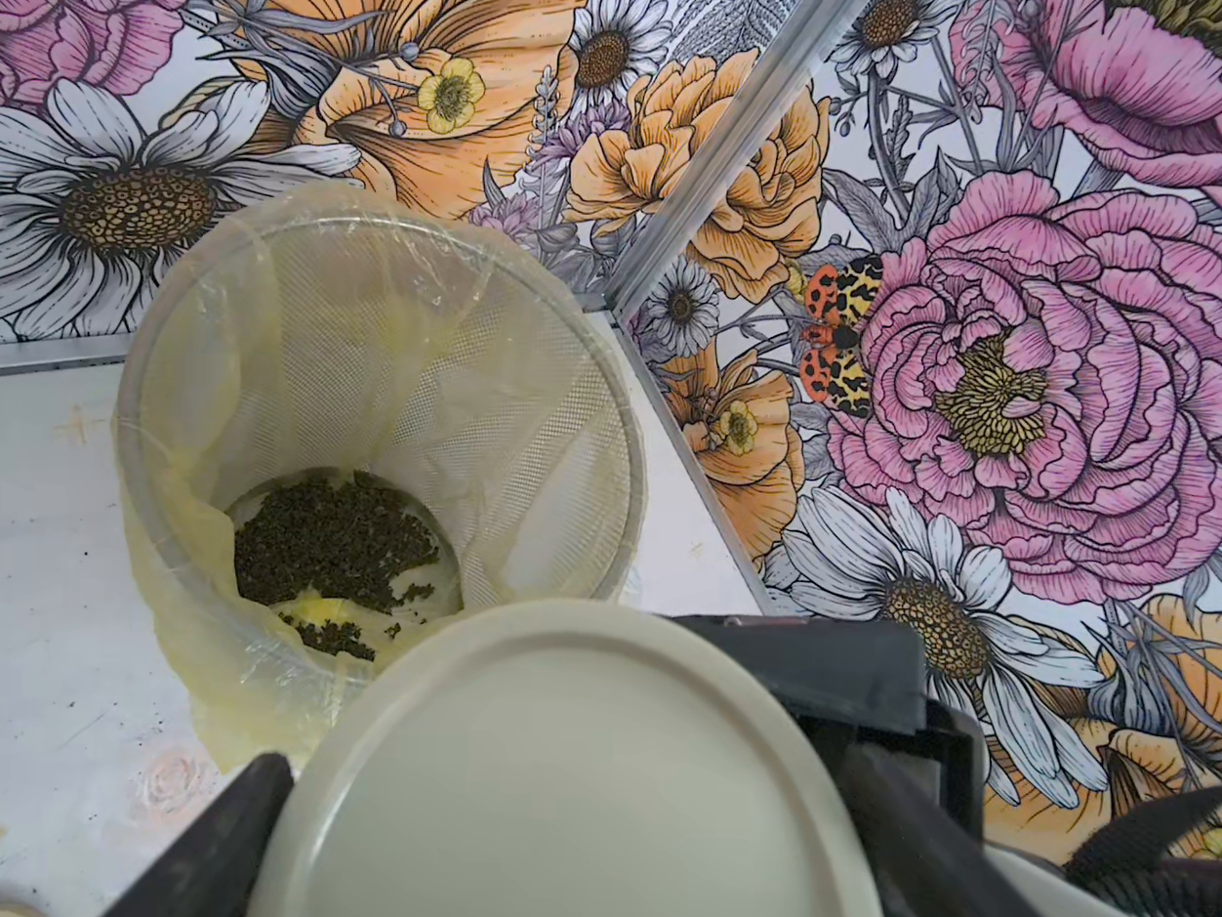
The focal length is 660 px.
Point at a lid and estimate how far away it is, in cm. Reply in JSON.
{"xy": [564, 842], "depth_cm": 8.3}
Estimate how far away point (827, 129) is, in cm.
68.0
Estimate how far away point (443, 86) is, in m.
0.542
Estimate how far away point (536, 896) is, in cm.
8.1
